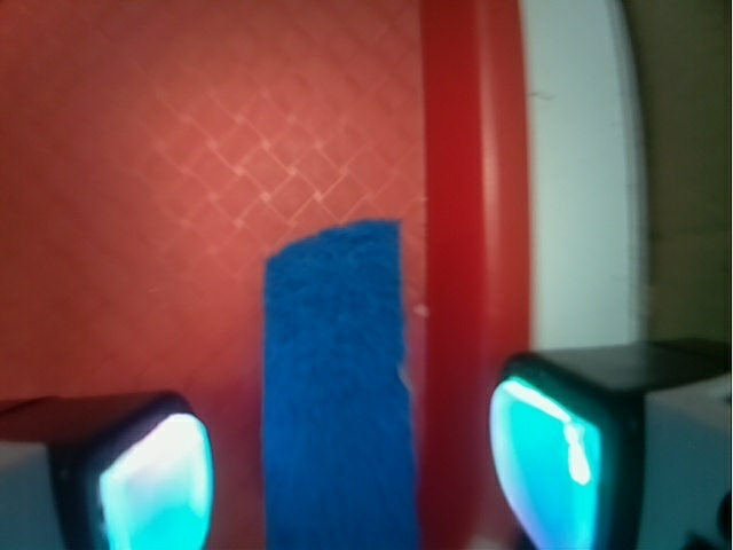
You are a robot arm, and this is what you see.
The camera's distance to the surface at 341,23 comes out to 3 inches.
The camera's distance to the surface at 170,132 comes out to 3 inches.
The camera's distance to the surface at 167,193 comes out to 3 inches.
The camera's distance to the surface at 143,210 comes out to 3 inches.
